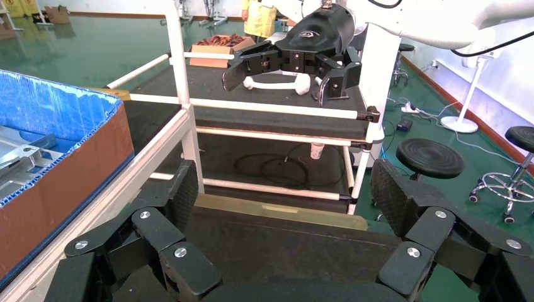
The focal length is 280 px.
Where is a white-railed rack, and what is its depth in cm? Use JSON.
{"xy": [277, 107], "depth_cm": 102.7}
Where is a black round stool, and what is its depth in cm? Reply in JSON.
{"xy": [431, 157], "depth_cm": 136.3}
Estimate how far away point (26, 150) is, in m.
0.357
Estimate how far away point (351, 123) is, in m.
1.035
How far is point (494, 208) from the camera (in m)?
1.687
